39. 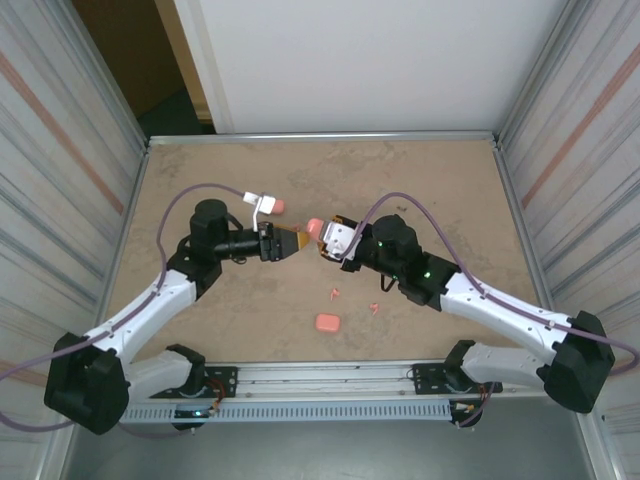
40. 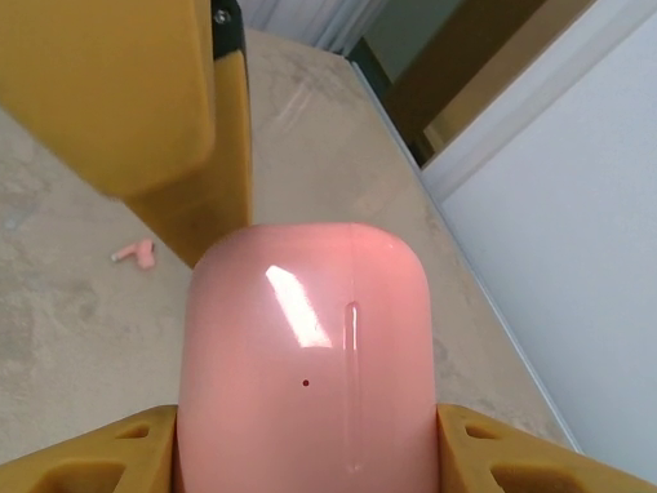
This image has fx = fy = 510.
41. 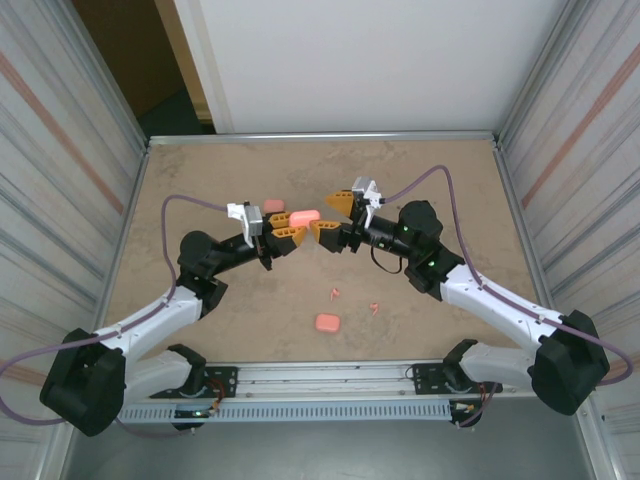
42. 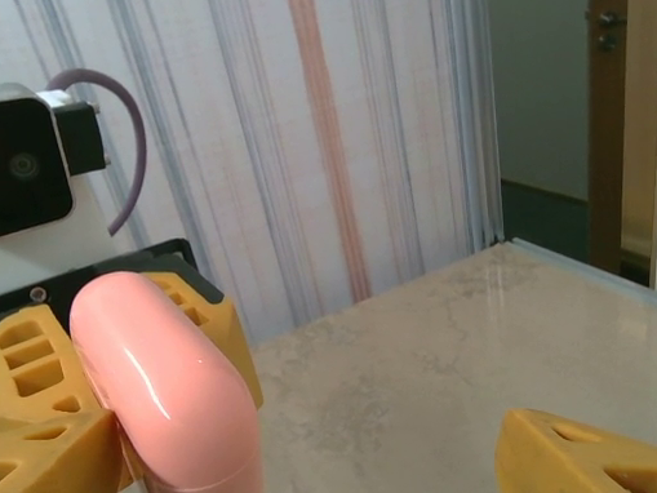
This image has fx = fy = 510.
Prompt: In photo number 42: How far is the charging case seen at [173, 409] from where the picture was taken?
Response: From the look of it, the charging case seen at [173, 409] is 3.3 inches from the camera.

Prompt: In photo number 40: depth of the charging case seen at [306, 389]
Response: The camera is separated from the charging case seen at [306, 389] by 3.2 inches.

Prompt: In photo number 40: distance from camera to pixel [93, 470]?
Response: From where the picture was taken, pixel [93, 470] is about 2.8 inches away.

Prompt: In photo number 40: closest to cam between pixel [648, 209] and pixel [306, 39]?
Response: The nearer to the camera, of pixel [648, 209] and pixel [306, 39], is pixel [648, 209].

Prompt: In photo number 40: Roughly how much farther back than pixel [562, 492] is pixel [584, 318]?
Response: The depth of pixel [584, 318] exceeds that of pixel [562, 492] by 22.2 inches.

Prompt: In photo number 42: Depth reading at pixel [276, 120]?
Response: Seen from the camera, pixel [276, 120] lies at a depth of 27.7 inches.

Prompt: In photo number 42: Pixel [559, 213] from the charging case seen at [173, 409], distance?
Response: The segment joining pixel [559, 213] and the charging case seen at [173, 409] has a length of 120.0 inches.

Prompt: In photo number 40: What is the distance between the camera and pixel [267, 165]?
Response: The scene depth at pixel [267, 165] is 21.0 inches.

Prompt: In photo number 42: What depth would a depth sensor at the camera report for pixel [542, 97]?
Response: In camera coordinates, pixel [542, 97] has a depth of 108.9 inches.

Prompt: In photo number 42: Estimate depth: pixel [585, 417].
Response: The estimated depth of pixel [585, 417] from the camera is 19.4 inches.

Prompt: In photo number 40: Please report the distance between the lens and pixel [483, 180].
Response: Pixel [483, 180] appears at a camera distance of 29.3 inches.

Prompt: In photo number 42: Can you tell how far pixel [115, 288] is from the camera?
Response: Pixel [115, 288] appears at a camera distance of 4.3 inches.

